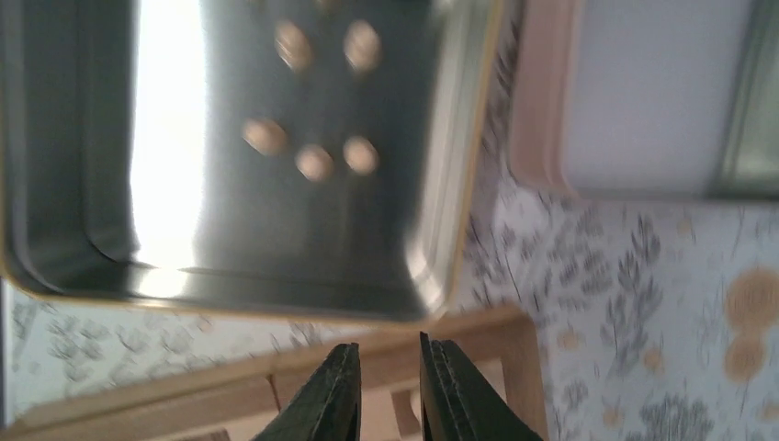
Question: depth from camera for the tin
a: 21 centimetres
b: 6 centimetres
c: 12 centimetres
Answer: a

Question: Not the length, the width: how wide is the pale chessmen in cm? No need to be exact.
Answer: 2 centimetres.

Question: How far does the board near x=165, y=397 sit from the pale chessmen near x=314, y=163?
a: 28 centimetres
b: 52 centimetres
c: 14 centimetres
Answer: c

